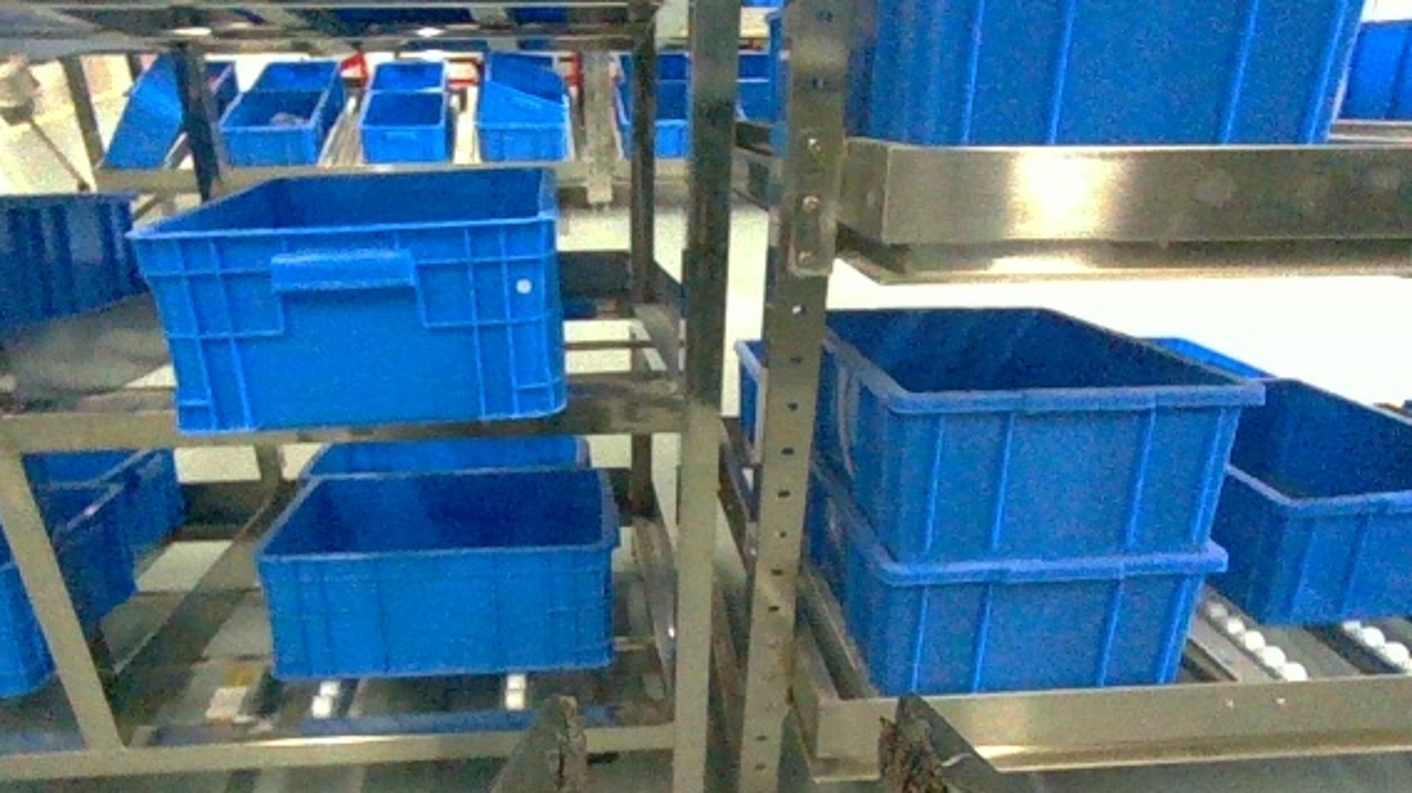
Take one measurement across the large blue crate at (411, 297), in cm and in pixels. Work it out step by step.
Physical span ≈ 30.6 cm
Edges: (161, 309), (558, 291)
Span in the image = √((558 - 161)² + (309 - 291)²) = 397 px
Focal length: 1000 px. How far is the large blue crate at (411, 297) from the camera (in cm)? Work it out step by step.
Depth = focal length · physical span / span in the image = 1000 · 30.6 / 397 = 77.1 cm
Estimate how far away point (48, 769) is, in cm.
111.2
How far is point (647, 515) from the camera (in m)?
1.698
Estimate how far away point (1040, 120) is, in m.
0.741
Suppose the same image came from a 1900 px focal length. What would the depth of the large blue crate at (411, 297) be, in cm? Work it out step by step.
Depth = focal length · physical span / span in the image = 1900 · 30.6 / 397 = 146.4 cm
